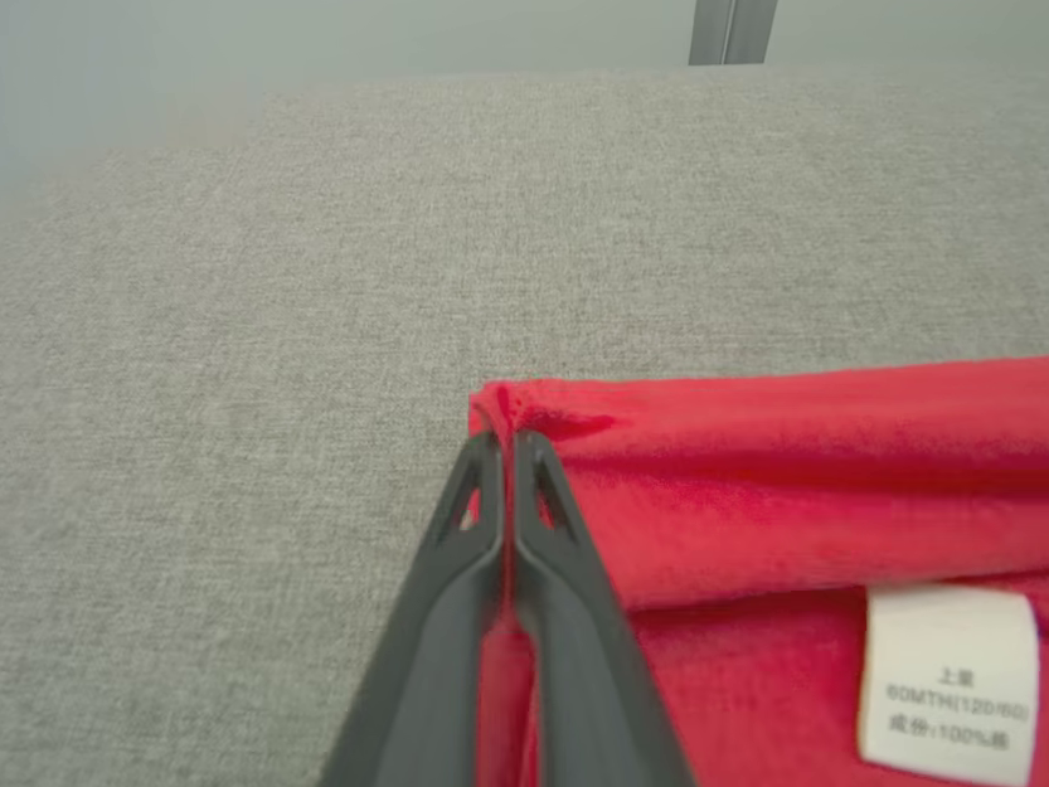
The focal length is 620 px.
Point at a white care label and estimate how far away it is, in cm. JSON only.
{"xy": [950, 649], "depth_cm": 10.2}
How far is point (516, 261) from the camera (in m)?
0.193
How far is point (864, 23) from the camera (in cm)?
55.1
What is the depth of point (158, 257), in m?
0.219
